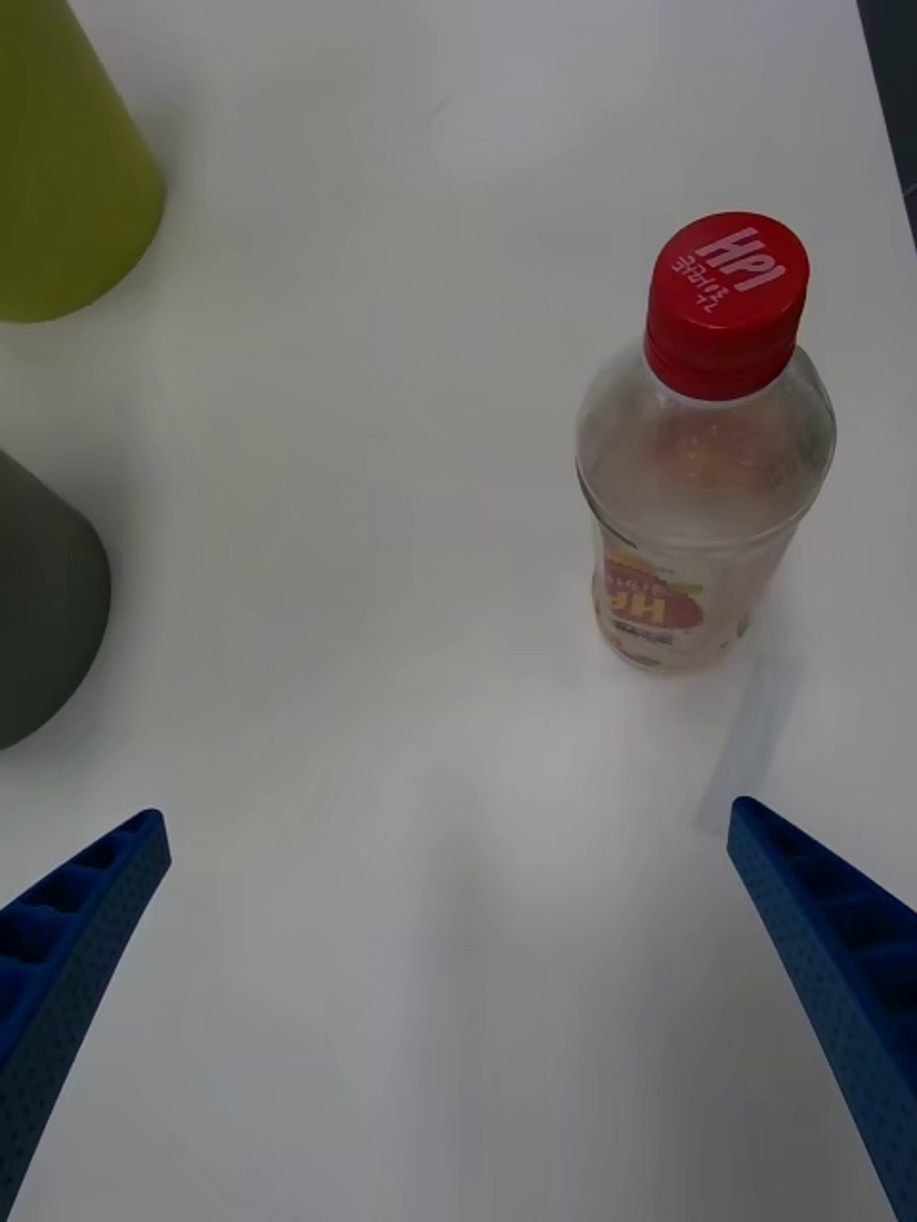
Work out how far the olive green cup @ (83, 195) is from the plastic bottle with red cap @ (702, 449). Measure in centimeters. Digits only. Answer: 42.3
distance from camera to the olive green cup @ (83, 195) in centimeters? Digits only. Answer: 42.9
